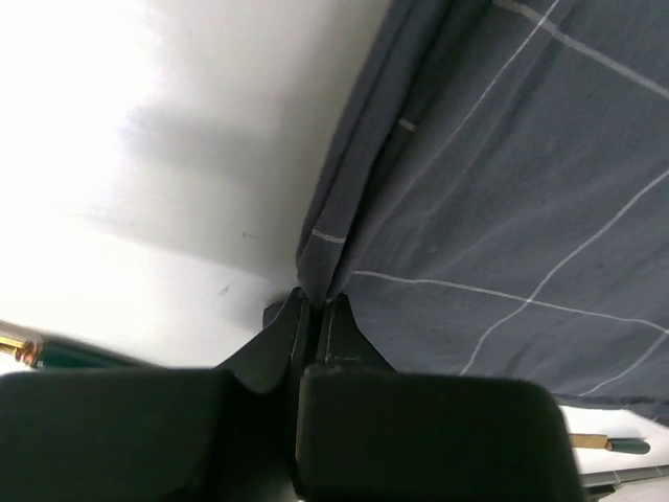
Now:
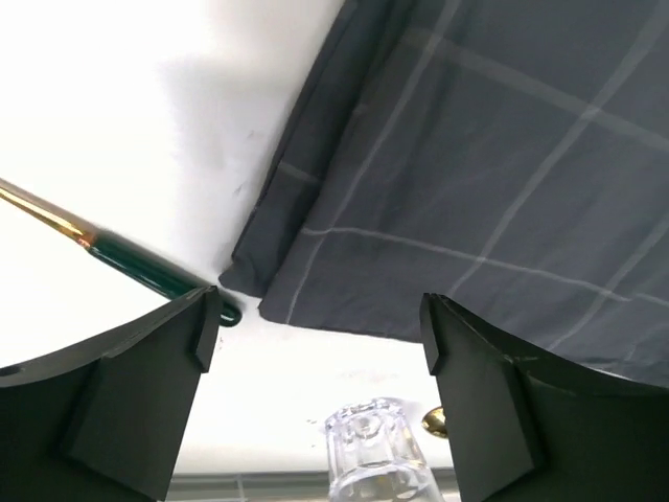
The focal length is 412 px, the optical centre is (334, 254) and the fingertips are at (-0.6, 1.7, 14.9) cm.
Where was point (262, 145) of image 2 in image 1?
[259, 243]
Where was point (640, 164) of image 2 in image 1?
out of view
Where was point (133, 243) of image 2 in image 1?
[107, 349]
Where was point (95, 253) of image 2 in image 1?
[39, 367]
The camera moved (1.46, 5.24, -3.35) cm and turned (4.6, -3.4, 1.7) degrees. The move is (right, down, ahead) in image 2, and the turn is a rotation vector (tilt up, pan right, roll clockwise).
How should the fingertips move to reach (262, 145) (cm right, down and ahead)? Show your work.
In image 1: (259, 243)
Lens distortion: small
Corrected for the turn = (259, 243) rotated by (-4.6, 3.4, -1.7) degrees = (284, 278)
Shift in y = 278 - 145 = 133 px
Pixels from centre = 278 - 254 = 24 px
Depth = (focal length * move down - pixels from centre * move ahead) / shift = (412 * 5.24 - 24 * (-3.35)) / 133 = (2158.88 - (-80.4)) / 133 = 2239.28 / 133 = 16.8 cm
Right of the camera = (x - centre x) * depth / focal length = (262 - 334) * 16.8 / 412 = -2.9 cm
Down from the camera = (y - centre y) * depth / focal length = (145 - 254) * 16.8 / 412 = -4.4 cm
From the fingertips = (right, down, depth) - fingertips = (-2.9, -4.4, 16.8) - (-0.6, 1.7, 14.9) = (-2.3, -6.1, 1.9) cm
Would closing now pinch that exact spot? no
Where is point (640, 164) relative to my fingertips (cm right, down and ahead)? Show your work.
In image 1: out of view, so can't triangulate
Estimated depth ≈ 20.7 cm
Right of the camera ≈ 15.6 cm
Down from the camera ≈ -4.6 cm
From the fingertips = (right, down, depth) - fingertips = (15.6, -4.6, 20.7) - (-0.6, 1.7, 14.9) = (16.2, -6.3, 5.8) cm
Would closing now pinch that exact spot? no
